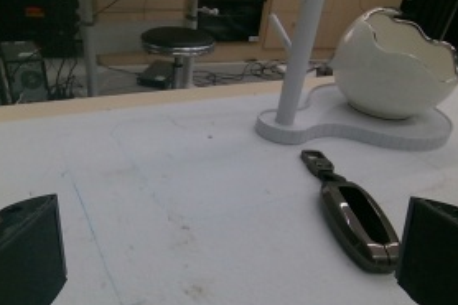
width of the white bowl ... 0.123 m
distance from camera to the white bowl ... 0.361 m
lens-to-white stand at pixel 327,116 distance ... 0.405 m
